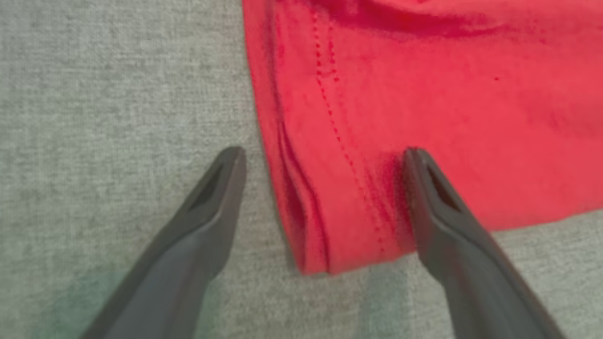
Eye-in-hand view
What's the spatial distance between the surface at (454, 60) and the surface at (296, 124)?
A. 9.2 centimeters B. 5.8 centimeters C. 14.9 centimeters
B. 5.8 centimeters
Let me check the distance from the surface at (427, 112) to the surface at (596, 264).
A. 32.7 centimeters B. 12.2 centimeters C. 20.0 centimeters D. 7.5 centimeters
D. 7.5 centimeters
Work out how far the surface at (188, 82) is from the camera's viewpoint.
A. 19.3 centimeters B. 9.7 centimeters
B. 9.7 centimeters
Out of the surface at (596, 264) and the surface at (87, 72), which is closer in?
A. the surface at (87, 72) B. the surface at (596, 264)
A. the surface at (87, 72)
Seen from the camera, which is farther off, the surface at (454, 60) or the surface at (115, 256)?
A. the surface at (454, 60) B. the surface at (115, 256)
A. the surface at (454, 60)
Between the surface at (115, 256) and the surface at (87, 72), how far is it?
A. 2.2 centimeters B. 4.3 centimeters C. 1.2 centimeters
B. 4.3 centimeters
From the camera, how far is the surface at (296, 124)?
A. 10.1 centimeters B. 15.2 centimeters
A. 10.1 centimeters
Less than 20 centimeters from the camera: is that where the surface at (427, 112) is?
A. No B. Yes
B. Yes
